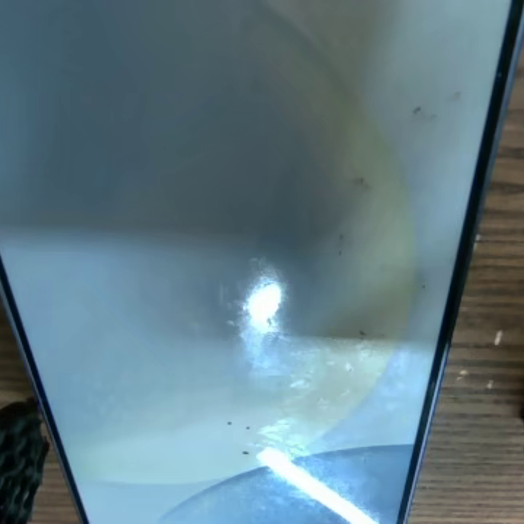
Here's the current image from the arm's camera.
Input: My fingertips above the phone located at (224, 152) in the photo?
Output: No.
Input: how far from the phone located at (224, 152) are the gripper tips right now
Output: 5.7 cm.
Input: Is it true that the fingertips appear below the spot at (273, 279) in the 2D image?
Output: Yes.
